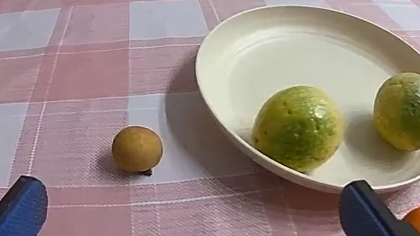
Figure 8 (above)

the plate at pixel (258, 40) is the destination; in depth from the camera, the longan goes farther
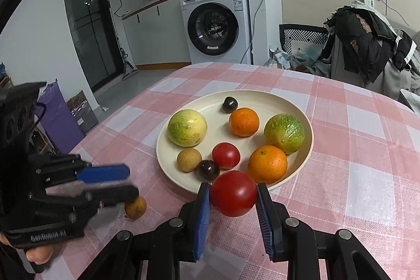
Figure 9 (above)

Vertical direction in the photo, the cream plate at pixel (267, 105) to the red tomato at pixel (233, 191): down.
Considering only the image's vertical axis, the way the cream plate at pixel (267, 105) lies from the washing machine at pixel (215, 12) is down.
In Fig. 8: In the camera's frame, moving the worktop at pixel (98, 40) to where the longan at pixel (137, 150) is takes 5.4cm to the right, 7.3cm down and 12.0cm back.
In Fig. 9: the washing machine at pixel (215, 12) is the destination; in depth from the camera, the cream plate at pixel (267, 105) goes farther
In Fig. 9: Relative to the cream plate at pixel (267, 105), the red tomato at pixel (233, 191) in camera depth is closer.
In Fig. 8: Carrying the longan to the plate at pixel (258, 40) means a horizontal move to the right in the frame.
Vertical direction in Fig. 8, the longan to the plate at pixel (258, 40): up.
